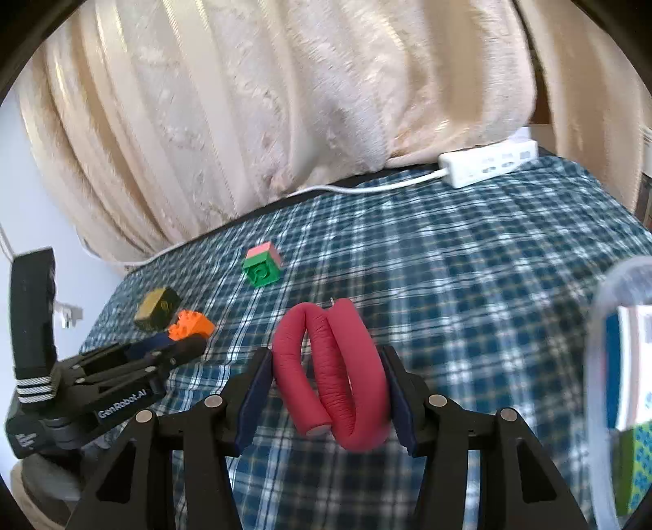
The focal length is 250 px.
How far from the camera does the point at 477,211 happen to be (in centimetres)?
23.7

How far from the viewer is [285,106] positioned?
1.073 ft

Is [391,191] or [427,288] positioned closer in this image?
[427,288]

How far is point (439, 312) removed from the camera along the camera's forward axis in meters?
0.173

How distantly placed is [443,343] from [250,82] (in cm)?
44.7

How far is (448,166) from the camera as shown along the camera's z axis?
0.274 metres

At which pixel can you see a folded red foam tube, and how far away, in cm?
(332, 371), 10.7 cm

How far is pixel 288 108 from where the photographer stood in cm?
32.2

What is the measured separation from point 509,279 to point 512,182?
193 millimetres

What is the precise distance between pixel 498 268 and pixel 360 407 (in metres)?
0.170

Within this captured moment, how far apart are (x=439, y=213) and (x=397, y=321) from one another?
0.506 feet

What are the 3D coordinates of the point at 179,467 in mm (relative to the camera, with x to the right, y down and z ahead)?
(-125, 153, 143)

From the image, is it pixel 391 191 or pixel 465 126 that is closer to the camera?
pixel 465 126

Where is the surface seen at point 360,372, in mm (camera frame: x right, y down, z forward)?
(13, 34, 97)

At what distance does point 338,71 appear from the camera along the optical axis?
0.752 feet

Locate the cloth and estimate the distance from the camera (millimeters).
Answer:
[272,305], 252 millimeters

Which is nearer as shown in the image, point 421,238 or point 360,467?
point 360,467

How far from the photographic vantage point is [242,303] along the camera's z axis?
277 mm

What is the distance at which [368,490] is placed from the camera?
105 millimetres
